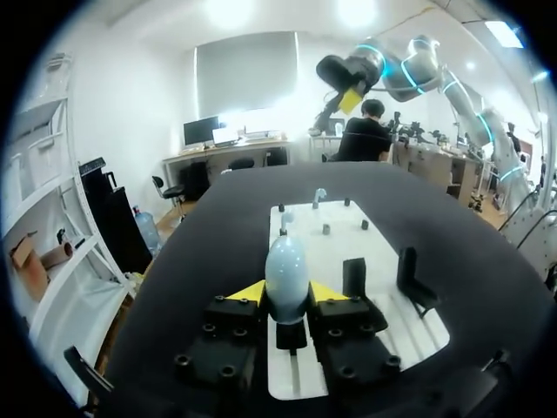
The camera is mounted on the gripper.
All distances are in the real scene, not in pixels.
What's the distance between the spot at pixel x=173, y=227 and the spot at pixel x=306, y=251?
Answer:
Just about 6.6 feet.
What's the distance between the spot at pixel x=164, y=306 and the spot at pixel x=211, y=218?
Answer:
Just about 0.7 feet.
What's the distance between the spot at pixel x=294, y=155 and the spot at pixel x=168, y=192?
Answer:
Just about 5.7 feet.
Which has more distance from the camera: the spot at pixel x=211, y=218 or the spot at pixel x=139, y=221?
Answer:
The spot at pixel x=139, y=221, by depth.
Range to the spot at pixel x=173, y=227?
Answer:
5.8 feet.
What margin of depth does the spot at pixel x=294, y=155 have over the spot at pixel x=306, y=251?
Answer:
My estimate is 7.6 feet.
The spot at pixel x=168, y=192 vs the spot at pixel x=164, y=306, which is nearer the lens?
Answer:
It looks like the spot at pixel x=164, y=306 is nearer.
